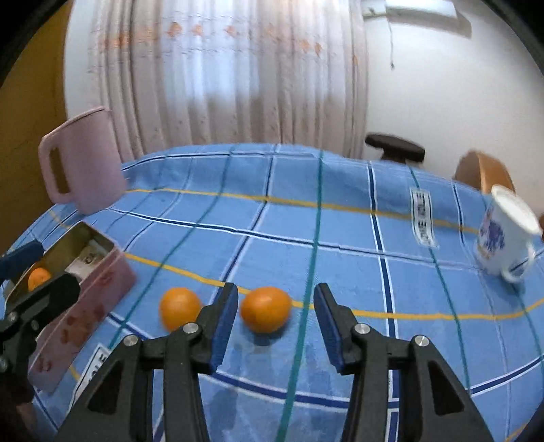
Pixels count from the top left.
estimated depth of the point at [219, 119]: 1061 mm
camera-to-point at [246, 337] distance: 146 mm
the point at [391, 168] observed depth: 272 mm
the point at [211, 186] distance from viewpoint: 334 mm
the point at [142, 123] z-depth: 762 mm
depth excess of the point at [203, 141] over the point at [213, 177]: 719 mm
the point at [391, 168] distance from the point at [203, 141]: 1059 mm
